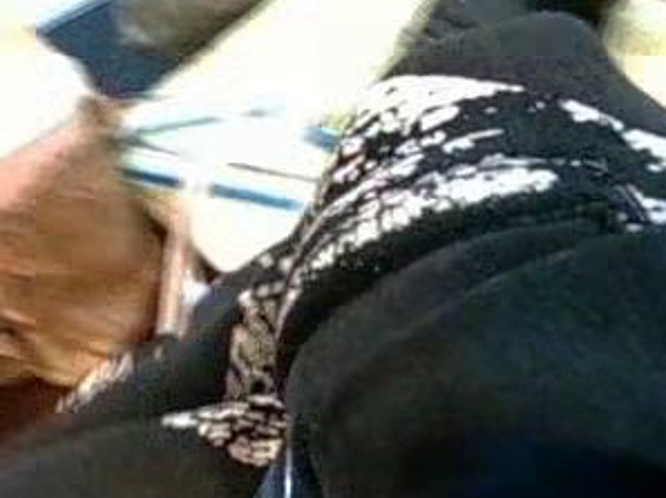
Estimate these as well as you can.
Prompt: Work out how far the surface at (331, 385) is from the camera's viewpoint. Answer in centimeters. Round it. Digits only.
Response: 7

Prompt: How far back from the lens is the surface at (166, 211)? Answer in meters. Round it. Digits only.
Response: 0.46

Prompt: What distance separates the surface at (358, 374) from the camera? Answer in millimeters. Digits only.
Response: 67

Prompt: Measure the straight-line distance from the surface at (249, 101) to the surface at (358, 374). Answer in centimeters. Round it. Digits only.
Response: 46

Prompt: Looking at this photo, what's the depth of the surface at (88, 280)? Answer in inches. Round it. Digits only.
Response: 16

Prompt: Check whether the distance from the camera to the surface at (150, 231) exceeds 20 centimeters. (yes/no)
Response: yes

